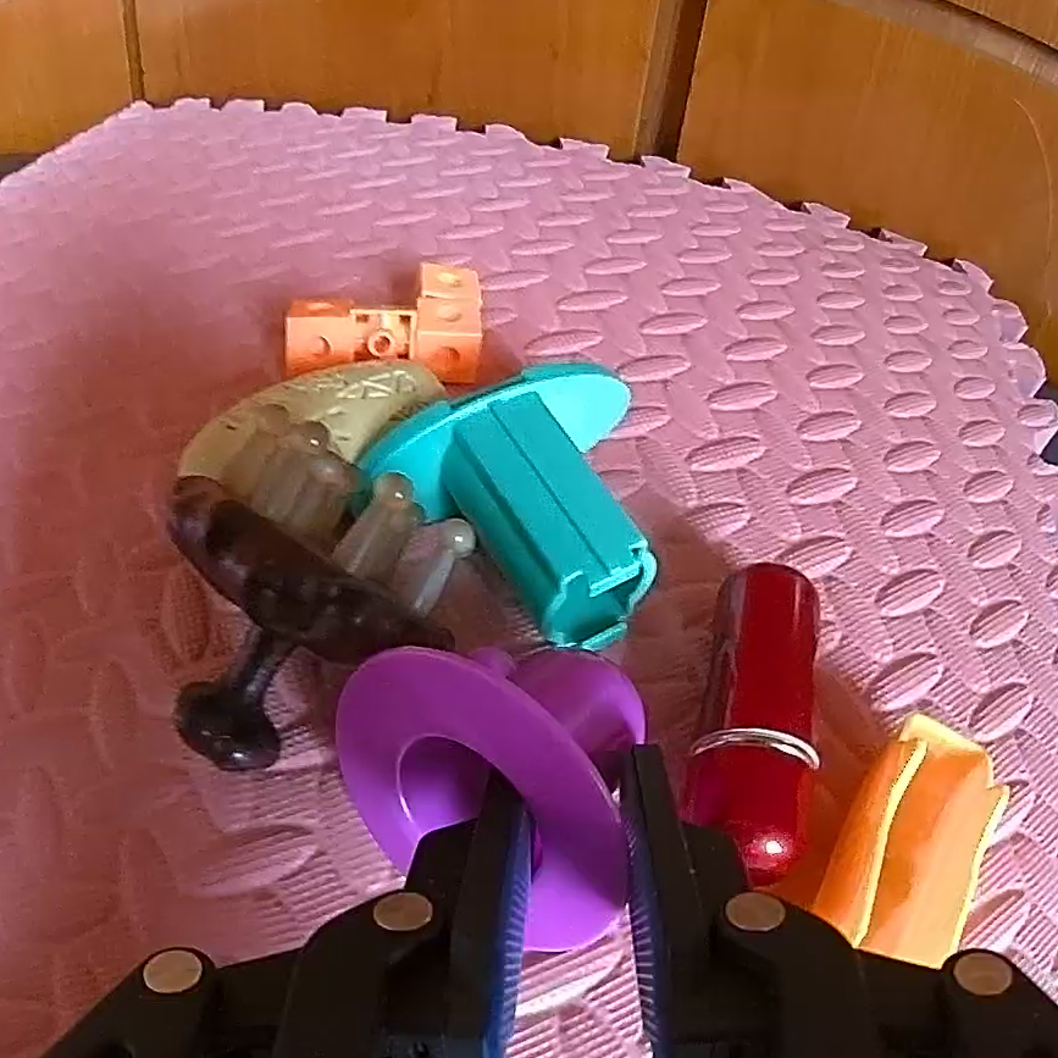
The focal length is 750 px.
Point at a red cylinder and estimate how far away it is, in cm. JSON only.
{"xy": [757, 692], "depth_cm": 15.0}
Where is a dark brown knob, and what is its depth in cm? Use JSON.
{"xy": [273, 594], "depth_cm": 11.5}
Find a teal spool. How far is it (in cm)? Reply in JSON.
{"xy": [542, 497], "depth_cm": 16.1}
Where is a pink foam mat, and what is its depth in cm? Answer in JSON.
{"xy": [836, 350], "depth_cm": 27.7}
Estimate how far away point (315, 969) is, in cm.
6.6
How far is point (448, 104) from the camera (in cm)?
38.1
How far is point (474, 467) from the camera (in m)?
0.167
